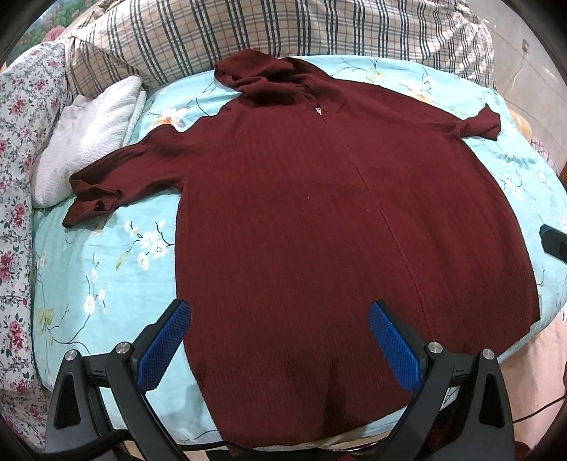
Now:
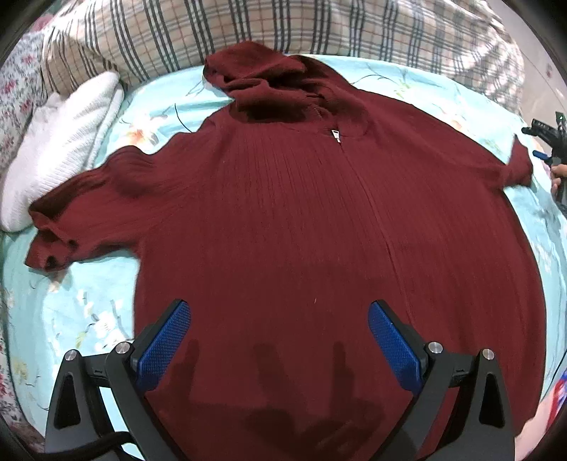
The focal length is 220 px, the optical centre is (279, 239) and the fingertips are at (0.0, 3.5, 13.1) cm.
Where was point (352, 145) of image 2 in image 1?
[331, 117]
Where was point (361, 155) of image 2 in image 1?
[339, 123]
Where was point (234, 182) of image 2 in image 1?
[249, 142]
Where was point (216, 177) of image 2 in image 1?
[236, 140]
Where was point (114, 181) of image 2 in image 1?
[156, 147]
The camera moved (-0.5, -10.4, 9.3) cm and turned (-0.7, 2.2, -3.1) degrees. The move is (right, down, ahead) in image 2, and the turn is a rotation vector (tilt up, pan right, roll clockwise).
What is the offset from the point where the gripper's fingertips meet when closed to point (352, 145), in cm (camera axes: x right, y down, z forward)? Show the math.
Match in image 1: (331, 117)
Lens distortion: too large to triangulate
Depth by eye ≈ 26.7 cm
Right of the camera ≈ 9.9 cm
Down from the camera ≈ -12.7 cm
From the fingertips = (right, down, depth) - fingertips = (9.9, -12.7, 26.7) - (0.0, 3.5, 13.1) = (9.9, -16.2, 13.6) cm
Between the fingers? no
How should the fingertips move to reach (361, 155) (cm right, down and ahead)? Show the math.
Match in image 1: (339, 123)
Lens distortion: too large to triangulate
Depth by eye ≈ 25.5 cm
Right of the camera ≈ 10.6 cm
Down from the camera ≈ -10.8 cm
From the fingertips = (right, down, depth) - fingertips = (10.6, -10.8, 25.5) - (0.0, 3.5, 13.1) = (10.6, -14.3, 12.4) cm
Between the fingers? no
